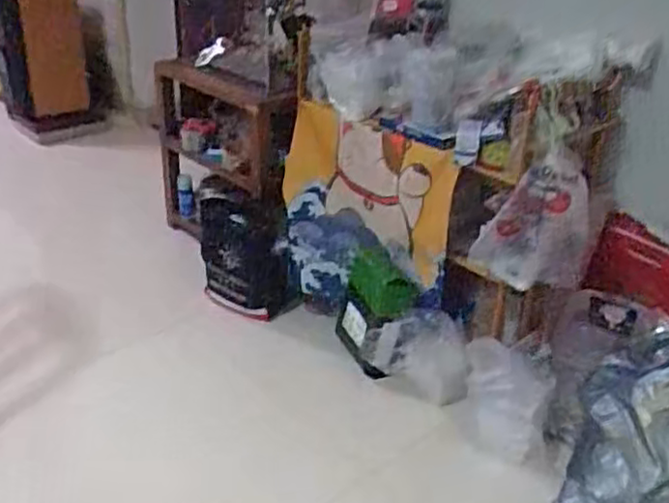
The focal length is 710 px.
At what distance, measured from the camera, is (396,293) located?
1786 millimetres

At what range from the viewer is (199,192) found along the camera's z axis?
2.307 metres

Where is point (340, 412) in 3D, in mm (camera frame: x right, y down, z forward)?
(16, 408, 1815)

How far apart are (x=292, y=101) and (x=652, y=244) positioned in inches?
39.50

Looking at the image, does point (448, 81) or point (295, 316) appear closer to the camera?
point (448, 81)

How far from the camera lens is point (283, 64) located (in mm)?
2102

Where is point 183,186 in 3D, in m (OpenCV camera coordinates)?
(-0.514, -0.222, 2.407)

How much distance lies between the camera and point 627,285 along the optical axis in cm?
164.5

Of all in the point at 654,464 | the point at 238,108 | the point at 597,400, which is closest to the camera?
the point at 654,464

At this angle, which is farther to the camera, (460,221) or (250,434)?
(250,434)

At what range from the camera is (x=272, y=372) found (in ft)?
6.350

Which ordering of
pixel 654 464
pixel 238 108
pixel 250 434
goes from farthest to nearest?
1. pixel 238 108
2. pixel 250 434
3. pixel 654 464

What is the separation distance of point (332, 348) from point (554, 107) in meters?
0.889

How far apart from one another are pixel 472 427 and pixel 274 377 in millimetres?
566

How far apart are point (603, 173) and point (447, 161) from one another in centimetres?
35.0

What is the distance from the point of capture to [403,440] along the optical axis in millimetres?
1699

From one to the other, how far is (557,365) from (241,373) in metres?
0.837

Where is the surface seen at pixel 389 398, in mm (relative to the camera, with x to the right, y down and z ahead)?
(137, 367, 1794)

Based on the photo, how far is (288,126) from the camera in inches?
79.99

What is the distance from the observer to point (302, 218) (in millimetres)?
2010

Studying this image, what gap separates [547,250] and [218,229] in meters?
1.003

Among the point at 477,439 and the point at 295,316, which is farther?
the point at 295,316

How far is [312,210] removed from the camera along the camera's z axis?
1.994 m
